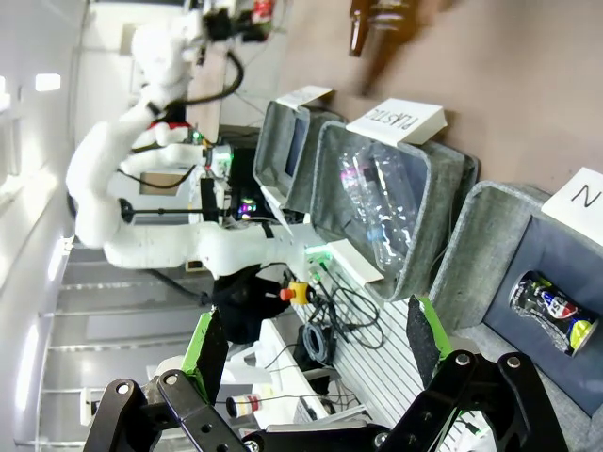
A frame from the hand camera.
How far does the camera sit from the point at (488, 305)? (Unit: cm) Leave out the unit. 35.1
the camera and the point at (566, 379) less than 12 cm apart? no
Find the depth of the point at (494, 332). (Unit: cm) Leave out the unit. 34.5
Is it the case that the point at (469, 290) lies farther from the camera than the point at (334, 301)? no
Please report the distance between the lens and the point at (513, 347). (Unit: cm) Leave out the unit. 32.2
